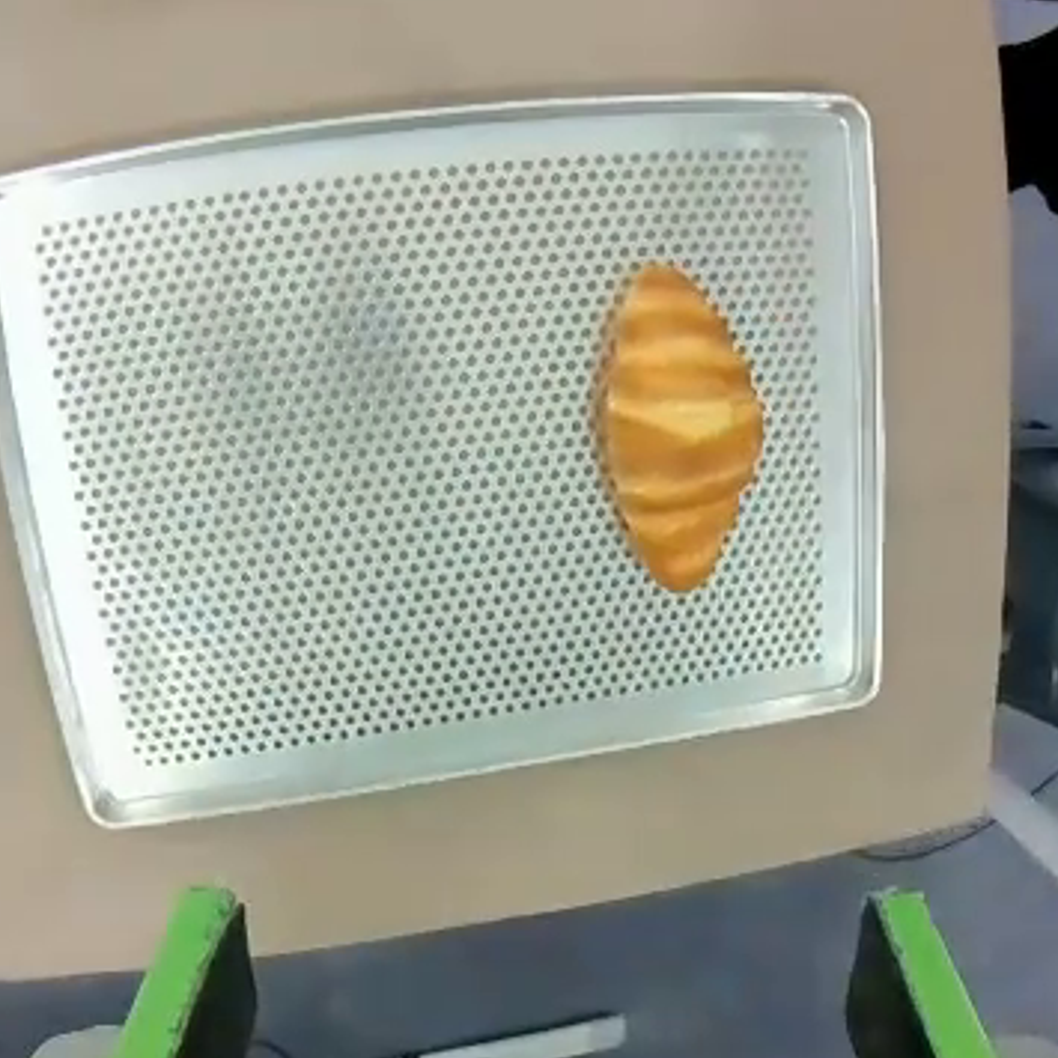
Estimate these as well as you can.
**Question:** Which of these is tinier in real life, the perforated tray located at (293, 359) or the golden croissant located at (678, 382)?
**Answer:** the golden croissant

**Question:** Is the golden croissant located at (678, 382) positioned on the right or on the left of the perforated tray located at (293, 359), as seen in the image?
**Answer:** right

